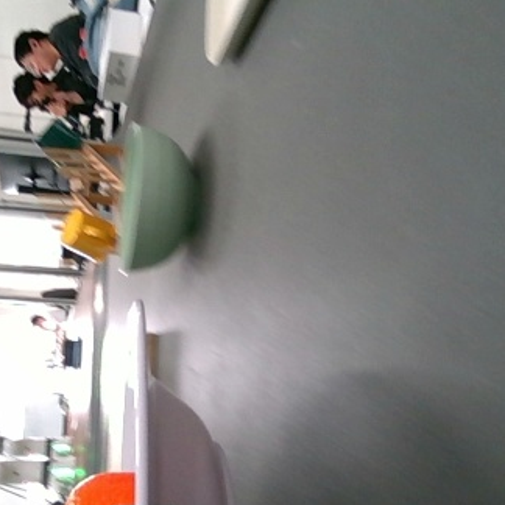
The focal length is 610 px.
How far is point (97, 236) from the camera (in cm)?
100.4
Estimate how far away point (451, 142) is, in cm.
18.0
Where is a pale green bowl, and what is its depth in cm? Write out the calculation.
Position in the image: (159, 197)
Edges: (155, 264), (162, 135)
Apparent size = √((162 - 155)² + (264 - 135)²) = 129 px
Actual size ≈ 10.9 cm
Depth = focal length · actual size / apparent size = 610 · 10.9 / 129 = 51.5 cm
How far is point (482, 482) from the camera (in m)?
0.158
